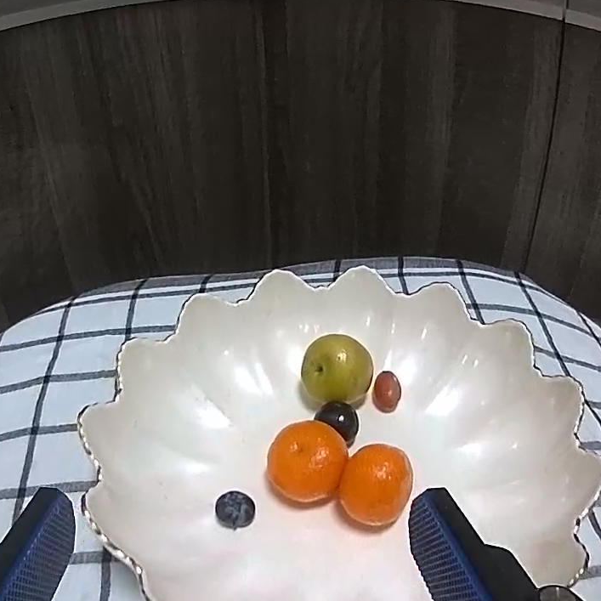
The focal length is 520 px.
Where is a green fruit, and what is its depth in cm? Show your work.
Pixel: (339, 366)
Edges: (301, 368), (372, 368)
Size in the image = 372 − 301 = 71 px
Real size ≈ 4.7 cm
Depth = focal length × real size / size in the image = 520 × 4.7 / 71 = 34.4 cm
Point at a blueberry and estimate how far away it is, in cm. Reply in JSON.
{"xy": [235, 508], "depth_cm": 27.9}
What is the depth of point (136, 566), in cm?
21.2
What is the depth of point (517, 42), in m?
0.393
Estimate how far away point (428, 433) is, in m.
0.329
